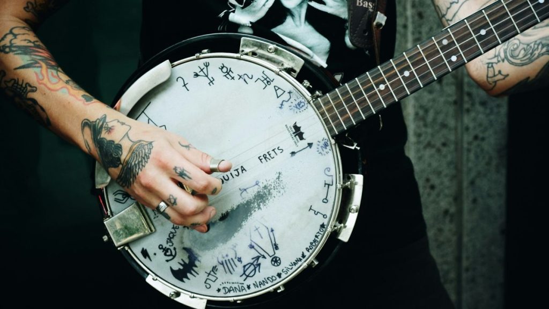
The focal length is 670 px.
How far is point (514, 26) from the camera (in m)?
0.76
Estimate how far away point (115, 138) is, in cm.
73.5
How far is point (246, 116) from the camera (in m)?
0.77
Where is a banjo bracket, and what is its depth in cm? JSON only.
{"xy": [349, 205], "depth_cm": 75.6}
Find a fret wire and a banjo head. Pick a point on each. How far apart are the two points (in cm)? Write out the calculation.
Fret wire: at (355, 100), depth ≈ 75.9 cm
Banjo head: at (253, 189), depth ≈ 77.1 cm
Difference across the image ≈ 15.3 cm
Depth difference = 77.1 - 75.9 = 1.2 cm
Distance = √(difference across the image² + depth difference²) = √(15.3² + 1.2²) = 15.3 cm
